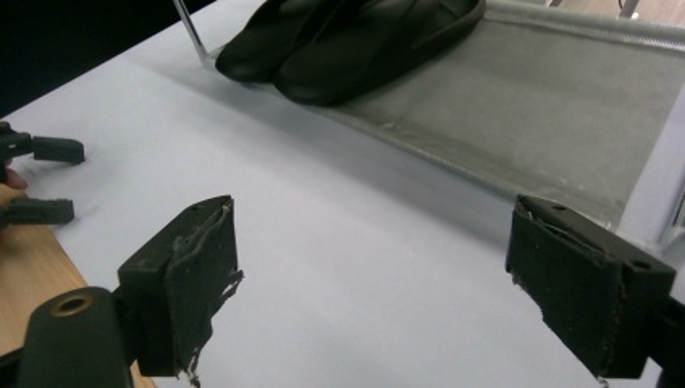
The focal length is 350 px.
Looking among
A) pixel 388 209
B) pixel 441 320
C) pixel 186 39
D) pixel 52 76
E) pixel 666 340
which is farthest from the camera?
pixel 52 76

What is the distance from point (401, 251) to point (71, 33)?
107.0 cm

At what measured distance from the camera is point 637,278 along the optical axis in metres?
0.061

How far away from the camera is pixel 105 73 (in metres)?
0.476

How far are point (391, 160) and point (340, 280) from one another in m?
0.111

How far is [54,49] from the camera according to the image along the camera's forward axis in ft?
2.904

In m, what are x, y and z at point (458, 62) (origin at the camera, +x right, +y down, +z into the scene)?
(0.119, -0.134, 0.358)

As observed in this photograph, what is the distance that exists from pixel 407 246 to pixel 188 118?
277mm

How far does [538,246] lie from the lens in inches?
3.29

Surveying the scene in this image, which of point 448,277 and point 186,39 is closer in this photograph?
point 448,277

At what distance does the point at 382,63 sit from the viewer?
329 millimetres

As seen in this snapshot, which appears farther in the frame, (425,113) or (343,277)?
(425,113)

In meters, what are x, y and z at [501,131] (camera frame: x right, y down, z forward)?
(0.131, -0.051, 0.288)

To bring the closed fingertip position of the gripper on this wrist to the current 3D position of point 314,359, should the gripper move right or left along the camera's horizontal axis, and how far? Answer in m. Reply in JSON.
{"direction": "left", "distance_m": 0.025}

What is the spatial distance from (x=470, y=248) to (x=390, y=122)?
13.7 centimetres

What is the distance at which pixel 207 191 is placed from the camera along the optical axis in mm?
304

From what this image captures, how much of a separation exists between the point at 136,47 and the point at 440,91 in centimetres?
44.9

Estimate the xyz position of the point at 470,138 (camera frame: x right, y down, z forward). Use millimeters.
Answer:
(106, -46, 289)

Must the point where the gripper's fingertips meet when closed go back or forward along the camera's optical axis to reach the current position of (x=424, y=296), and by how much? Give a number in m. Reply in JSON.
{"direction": "forward", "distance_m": 0.105}

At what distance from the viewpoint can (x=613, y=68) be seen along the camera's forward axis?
313 mm

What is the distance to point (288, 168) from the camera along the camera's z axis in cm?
30.5

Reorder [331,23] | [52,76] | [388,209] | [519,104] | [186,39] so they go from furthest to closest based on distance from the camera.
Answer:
[52,76]
[186,39]
[331,23]
[519,104]
[388,209]

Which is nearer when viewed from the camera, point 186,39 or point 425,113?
point 425,113

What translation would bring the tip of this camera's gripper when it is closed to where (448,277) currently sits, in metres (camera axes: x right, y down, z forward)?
(0.059, 0.047, 0.110)

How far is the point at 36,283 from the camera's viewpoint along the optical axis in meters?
0.294

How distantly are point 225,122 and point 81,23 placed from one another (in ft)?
2.738

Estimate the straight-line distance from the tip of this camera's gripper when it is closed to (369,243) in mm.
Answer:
138
